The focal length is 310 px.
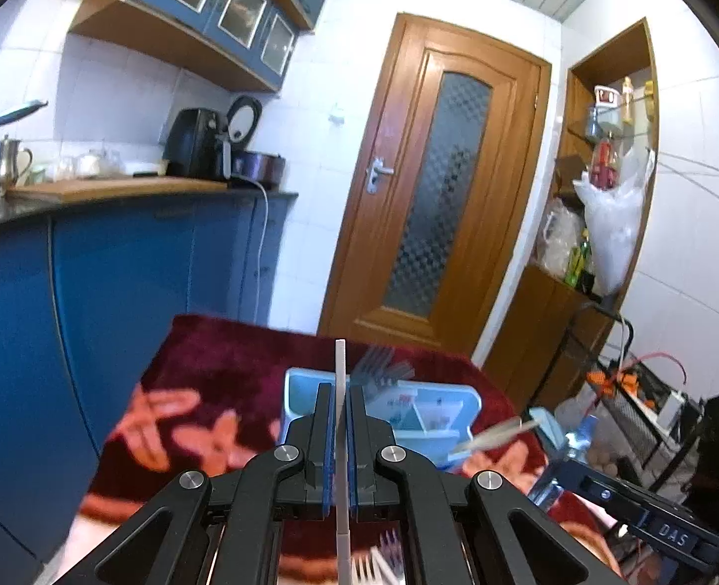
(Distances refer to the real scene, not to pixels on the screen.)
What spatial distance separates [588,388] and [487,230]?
0.951 meters

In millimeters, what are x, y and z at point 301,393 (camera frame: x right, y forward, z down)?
(-51, 258, 89)

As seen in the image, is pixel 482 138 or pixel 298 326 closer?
pixel 482 138

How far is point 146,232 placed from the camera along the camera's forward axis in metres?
0.587

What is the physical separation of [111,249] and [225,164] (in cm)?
63.0

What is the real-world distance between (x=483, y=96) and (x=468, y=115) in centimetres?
14.9

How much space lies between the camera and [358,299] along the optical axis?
158.6 centimetres

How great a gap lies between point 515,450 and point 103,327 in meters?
0.832

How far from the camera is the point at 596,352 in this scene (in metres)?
0.614

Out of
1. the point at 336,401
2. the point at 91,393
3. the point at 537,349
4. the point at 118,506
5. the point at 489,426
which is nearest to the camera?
the point at 336,401

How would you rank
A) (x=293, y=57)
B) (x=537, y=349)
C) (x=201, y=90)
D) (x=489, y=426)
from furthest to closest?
(x=293, y=57), (x=201, y=90), (x=537, y=349), (x=489, y=426)

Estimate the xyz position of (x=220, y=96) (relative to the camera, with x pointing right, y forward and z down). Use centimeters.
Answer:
(-70.6, 124.9, -104.7)

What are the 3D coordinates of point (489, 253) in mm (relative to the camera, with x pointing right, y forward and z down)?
(653, 1442, -200)

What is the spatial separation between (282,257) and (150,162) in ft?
2.993

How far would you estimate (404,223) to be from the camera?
1.452 metres

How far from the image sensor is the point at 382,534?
0.203 metres

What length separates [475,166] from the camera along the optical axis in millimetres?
1333

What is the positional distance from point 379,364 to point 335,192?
134.5 cm

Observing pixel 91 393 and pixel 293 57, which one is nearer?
pixel 91 393

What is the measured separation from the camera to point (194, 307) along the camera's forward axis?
0.897 m

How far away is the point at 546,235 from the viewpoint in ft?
3.838

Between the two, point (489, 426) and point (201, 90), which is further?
point (201, 90)

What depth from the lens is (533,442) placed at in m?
0.390
